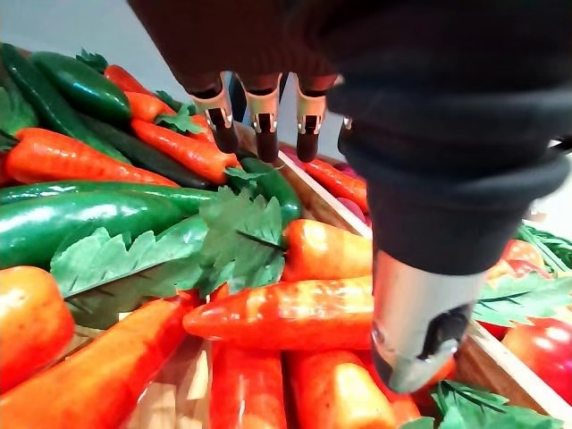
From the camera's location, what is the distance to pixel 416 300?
69mm

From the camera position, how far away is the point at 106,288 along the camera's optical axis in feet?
0.463

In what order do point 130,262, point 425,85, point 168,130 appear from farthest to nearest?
point 168,130 → point 130,262 → point 425,85

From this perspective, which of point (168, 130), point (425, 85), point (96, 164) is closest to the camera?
point (425, 85)

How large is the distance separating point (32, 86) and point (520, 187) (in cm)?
42.7

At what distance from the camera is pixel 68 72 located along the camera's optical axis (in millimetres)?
317

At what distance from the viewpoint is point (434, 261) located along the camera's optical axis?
0.205 ft

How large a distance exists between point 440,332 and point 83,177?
0.270m

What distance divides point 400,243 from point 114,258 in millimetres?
149

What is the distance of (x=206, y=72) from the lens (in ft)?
0.290

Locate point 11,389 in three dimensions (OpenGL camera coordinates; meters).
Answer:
(-0.090, -0.053, -0.084)

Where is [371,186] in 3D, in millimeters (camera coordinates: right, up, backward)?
(18, 9, -63)

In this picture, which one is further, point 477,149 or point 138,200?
point 138,200

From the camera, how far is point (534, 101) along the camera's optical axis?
0.042m

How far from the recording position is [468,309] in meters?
0.070

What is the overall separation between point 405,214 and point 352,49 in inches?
1.38

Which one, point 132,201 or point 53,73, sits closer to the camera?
point 132,201

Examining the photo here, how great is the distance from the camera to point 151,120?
1.157 feet

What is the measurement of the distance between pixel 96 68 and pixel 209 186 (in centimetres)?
31.6

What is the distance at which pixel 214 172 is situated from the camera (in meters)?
0.297

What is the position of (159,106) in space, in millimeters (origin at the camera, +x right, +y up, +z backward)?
(-178, 154, -360)

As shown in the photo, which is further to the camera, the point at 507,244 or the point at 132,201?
the point at 132,201

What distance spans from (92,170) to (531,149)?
0.281 metres
